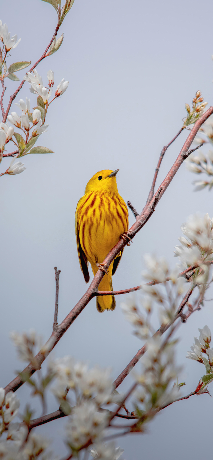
> Quick sanity check: the thin twig near (30, 70) more than 0.7 m out from the camera?
nope
> The thin twig near (30, 70) to the reddish-brown branch near (158, 165), how far?
0.127 m
> Need to know the nearer one: the reddish-brown branch near (158, 165) or the tree branch near (144, 347).
the tree branch
> For the log: distance between the surface at (93, 238) and the tree branch near (144, 347)?
0.265 m
> What is the depth value of the surface at (156, 386)?
0.238 m
> How far does the camera sit from the surface at (93, 238)?
0.569 m
